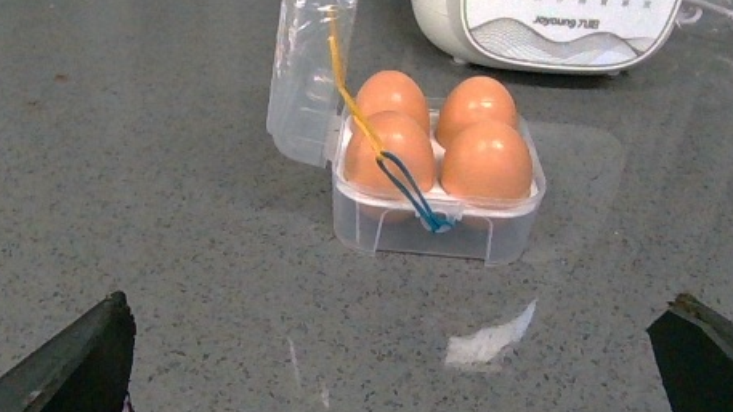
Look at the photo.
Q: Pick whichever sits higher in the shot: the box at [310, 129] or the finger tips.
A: the box at [310, 129]
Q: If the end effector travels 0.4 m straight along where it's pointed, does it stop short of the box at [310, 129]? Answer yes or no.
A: no
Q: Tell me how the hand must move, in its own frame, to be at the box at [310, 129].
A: left by 0.020 m, then down by 0.054 m, then forward by 0.185 m
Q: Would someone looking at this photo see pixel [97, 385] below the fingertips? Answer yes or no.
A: yes
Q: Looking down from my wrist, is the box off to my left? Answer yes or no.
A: yes
